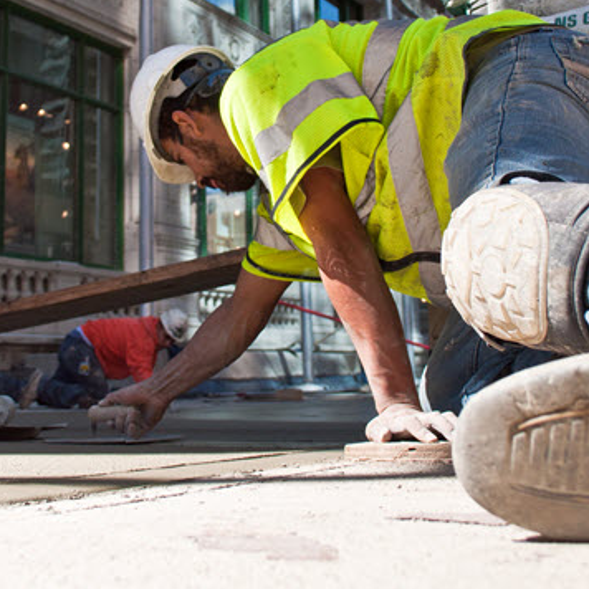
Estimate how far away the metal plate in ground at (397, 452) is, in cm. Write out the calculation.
Edges: (342, 452), (451, 452)
Physical size ≈ 23.3 cm
Size in the image = 451 − 342 = 109 px
Focal length ≈ 960 px
Distance from the camera = focal length × physical size / size in the image = 960 × 23.3 / 109 = 205.2 cm
